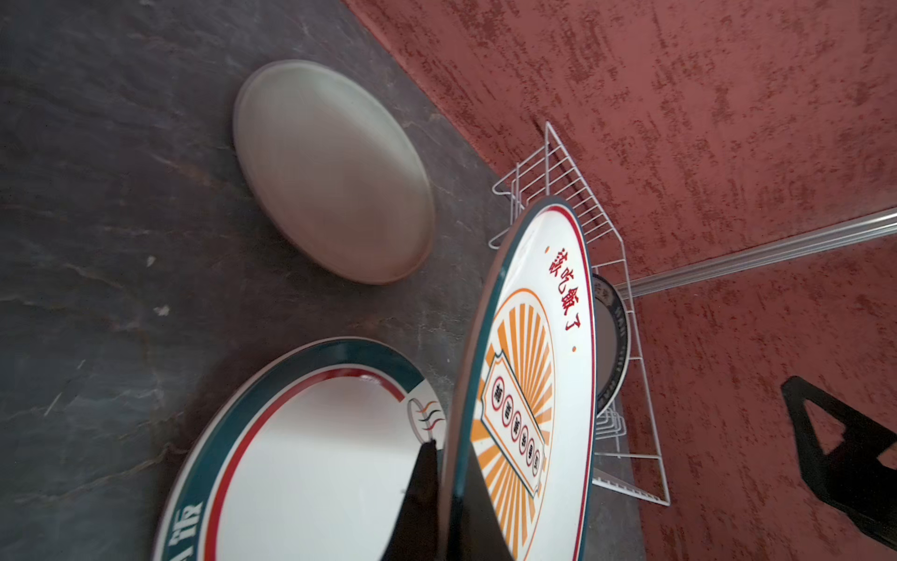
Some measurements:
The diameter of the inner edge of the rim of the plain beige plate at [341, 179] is 7 inches.
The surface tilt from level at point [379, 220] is 2 deg.
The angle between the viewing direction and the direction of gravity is 52 deg.
